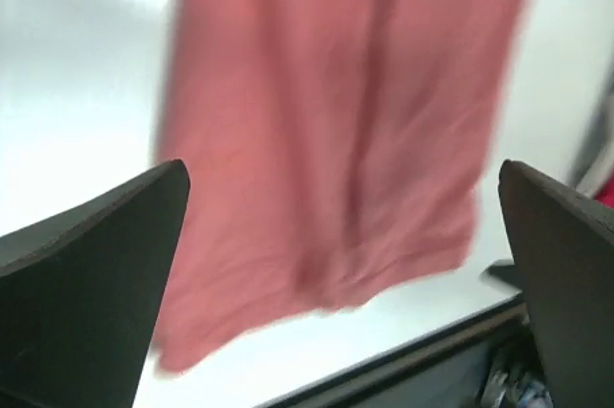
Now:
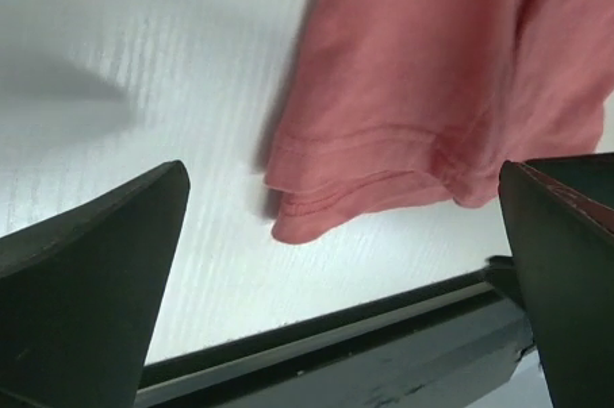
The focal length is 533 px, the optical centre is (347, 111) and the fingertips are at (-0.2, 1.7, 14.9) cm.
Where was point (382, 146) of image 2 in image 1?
[244, 281]
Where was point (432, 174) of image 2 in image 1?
[300, 291]
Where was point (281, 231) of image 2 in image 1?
[166, 362]
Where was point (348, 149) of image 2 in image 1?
[210, 292]
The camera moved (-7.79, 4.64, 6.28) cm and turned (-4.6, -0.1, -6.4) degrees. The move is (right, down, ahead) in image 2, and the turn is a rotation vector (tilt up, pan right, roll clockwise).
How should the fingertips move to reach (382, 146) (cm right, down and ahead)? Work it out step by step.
Match in image 1: (244, 281)
Lens distortion: small
Without the rotation = (244, 281) rotated by (4.6, 0.1, 6.4) degrees = (232, 223)
Shift in x = 232 - 382 = -150 px
Pixels from centre = 232 - 347 = -115 px
Depth = (focal length × move right - pixels from centre × move ahead) / shift = (533 × (-7.79) - (-115) × 6.28) / (-150) = (-4152.07 - (-722.2)) / (-150) = -3429.87 / (-150) = 22.9 cm
Right of the camera = (x - centre x) × depth / focal length = (382 - 347) × 22.9 / 533 = 1.5 cm
Down from the camera = (y - centre y) × depth / focal length = (146 - 111) × 22.9 / 533 = 1.5 cm
Offset = (right, down, depth) - fingertips = (1.5, 1.5, 22.9) - (-0.2, 1.7, 14.9) = (1.7, -0.2, 8.0) cm
Between the fingers? no
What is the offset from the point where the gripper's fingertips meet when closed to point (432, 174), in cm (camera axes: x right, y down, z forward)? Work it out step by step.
Match in image 1: (300, 291)
Lens distortion: small
Without the rotation = (300, 291) rotated by (4.6, 0.1, 6.4) degrees = (285, 238)
Shift in x = 285 - 432 = -147 px
Pixels from centre = 285 - 347 = -62 px
Depth = (focal length × move right - pixels from centre × move ahead) / shift = (533 × (-7.79) - (-62) × 6.28) / (-147) = (-4152.07 - (-389.36)) / (-147) = -3762.71 / (-147) = 25.6 cm
Right of the camera = (x - centre x) × depth / focal length = (432 - 347) × 25.6 / 533 = 4.1 cm
Down from the camera = (y - centre y) × depth / focal length = (174 - 111) × 25.6 / 533 = 3.0 cm
Offset = (right, down, depth) - fingertips = (4.1, 3.0, 25.6) - (-0.2, 1.7, 14.9) = (4.3, 1.3, 10.7) cm
Between the fingers? no
